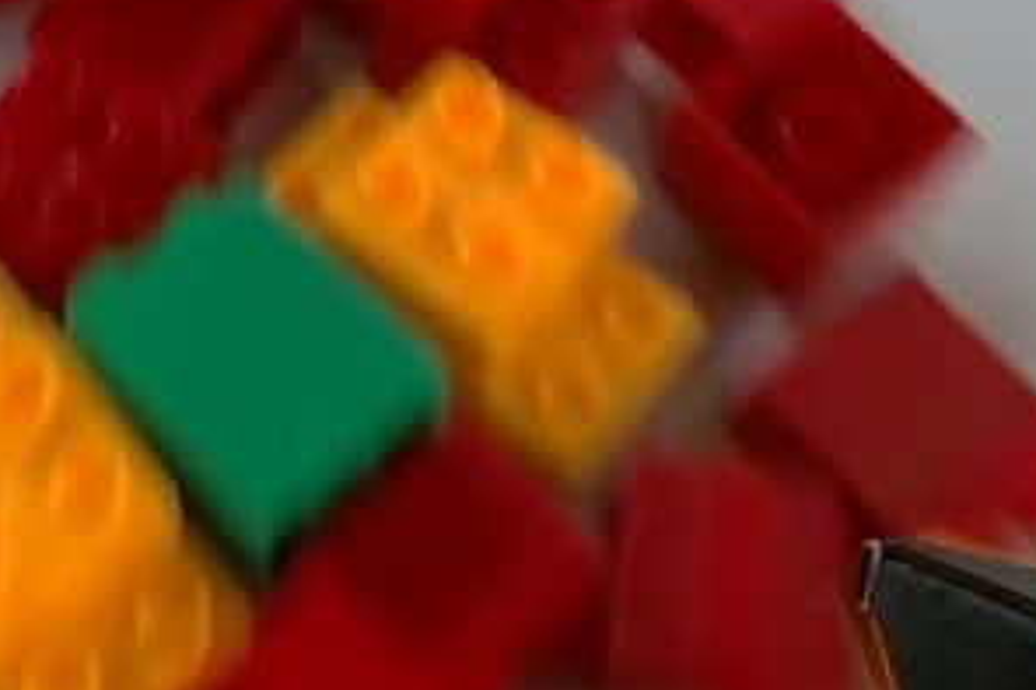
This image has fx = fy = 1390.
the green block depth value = 0.16m
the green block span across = 0.04m
